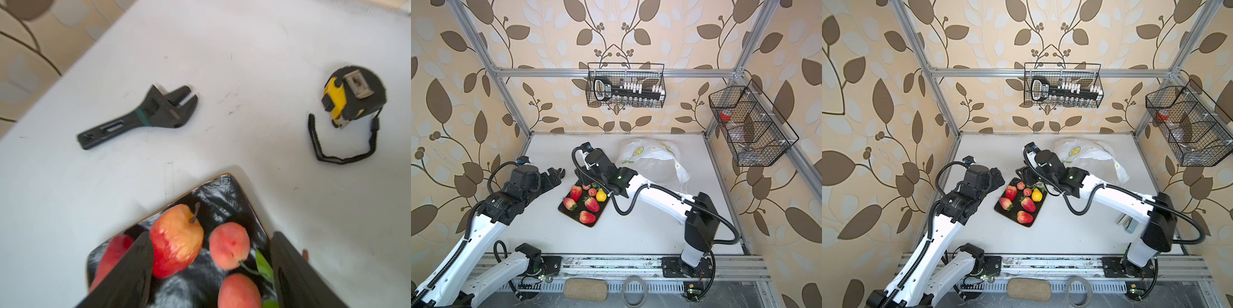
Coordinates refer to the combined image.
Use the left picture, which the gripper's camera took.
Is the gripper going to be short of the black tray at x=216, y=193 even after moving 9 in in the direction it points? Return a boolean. false
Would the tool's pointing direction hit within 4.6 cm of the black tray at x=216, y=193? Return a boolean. false
